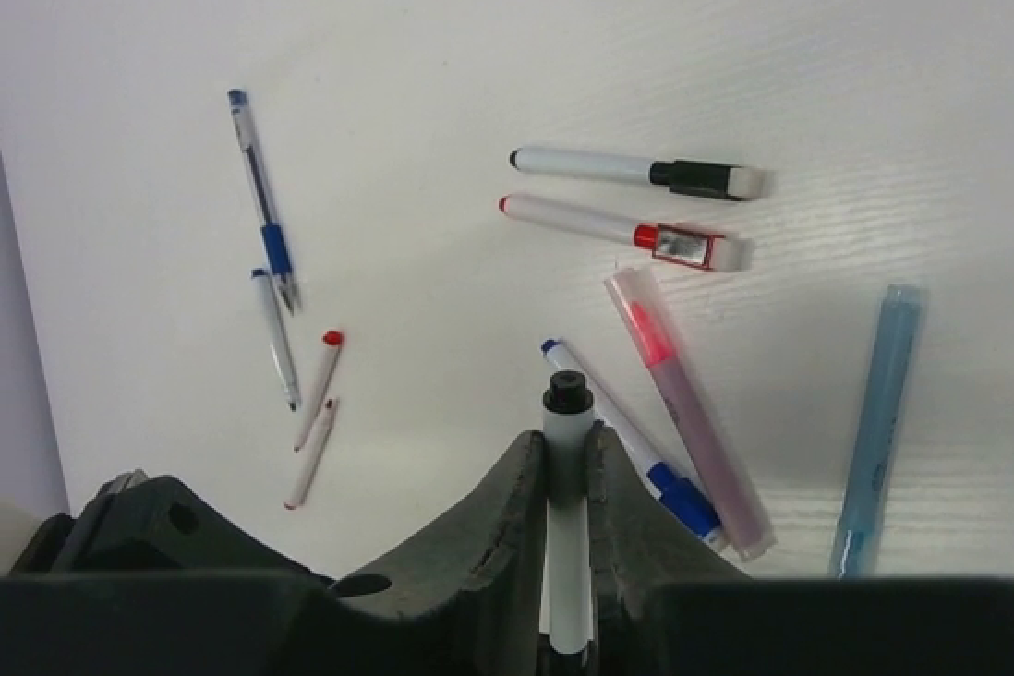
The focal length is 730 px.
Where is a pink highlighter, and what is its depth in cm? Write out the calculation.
Location: (634, 290)
Endpoints: (625, 270), (761, 553)
Apparent size = sqrt((761 - 625)^2 + (553 - 270)^2) = 314 px
True size: about 11.7 cm
Depth = focal length * true size / apparent size = 730 * 11.7 / 314 = 27.2 cm
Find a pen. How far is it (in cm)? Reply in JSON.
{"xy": [859, 521], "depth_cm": 24.1}
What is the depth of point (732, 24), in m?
0.248
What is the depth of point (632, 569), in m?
0.077
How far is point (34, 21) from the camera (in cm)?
60.5
